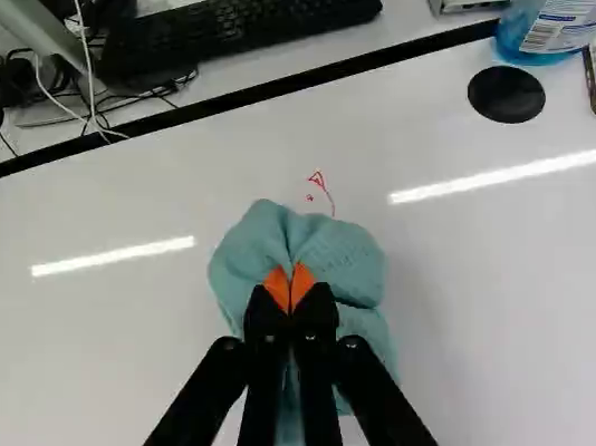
Operator: Report the depth value at point [474, 300].
Robot: 280 mm
Operator: How far does the camera sit from point [53, 356]?
Robot: 313 mm
Operator: How far is point [579, 109] from where the picture was taken?
Robot: 333 mm
Operator: Point [364, 410] or point [518, 152], which one's closer?
Robot: point [364, 410]
Operator: Does point [38, 206] lie beyond 190 mm of the camera? Answer yes or no.
Robot: yes
Operator: Could you work out the distance between point [432, 241] and point [474, 300]?
Robot: 72 mm
Operator: Can you tell how far point [432, 241] is from the camera?
Robot: 305 mm
Operator: Estimate the real-world distance between point [518, 152] and point [38, 206].
Robot: 667 mm
